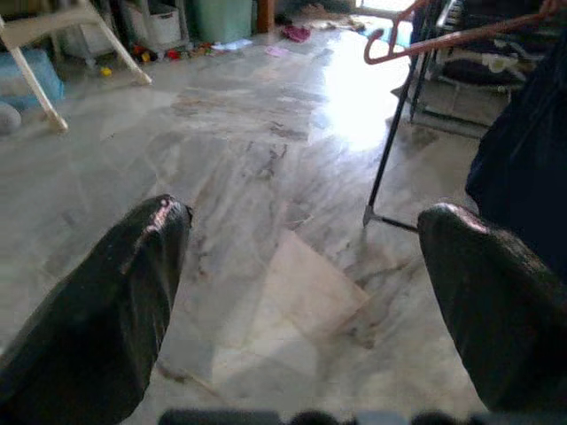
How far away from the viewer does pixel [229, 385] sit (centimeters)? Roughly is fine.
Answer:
78
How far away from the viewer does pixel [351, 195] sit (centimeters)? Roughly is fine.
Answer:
124
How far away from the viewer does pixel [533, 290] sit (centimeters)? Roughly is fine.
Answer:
6
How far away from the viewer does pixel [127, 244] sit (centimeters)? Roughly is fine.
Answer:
7
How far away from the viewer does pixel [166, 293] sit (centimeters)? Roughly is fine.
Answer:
8
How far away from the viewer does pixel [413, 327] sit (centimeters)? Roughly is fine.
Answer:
89
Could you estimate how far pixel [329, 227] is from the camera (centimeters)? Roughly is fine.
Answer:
113
